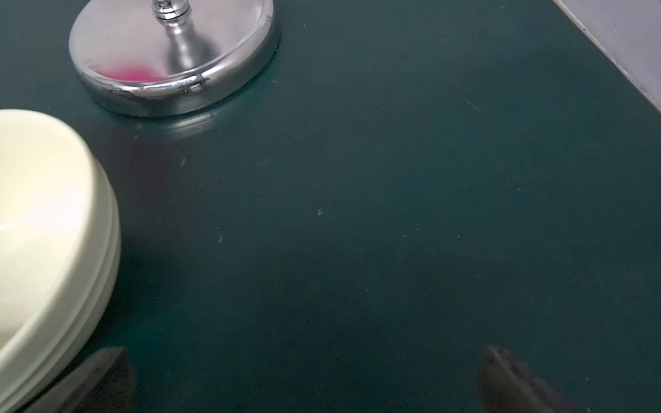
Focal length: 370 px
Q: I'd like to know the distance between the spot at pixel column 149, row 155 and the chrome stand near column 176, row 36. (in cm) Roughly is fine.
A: 9 cm
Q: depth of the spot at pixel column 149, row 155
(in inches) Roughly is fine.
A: 8 in
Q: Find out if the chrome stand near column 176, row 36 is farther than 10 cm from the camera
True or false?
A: true
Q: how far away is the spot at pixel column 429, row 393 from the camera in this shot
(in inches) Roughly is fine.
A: 6 in
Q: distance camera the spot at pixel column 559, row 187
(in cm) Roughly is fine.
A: 21 cm
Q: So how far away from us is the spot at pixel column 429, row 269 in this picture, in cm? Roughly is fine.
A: 18 cm
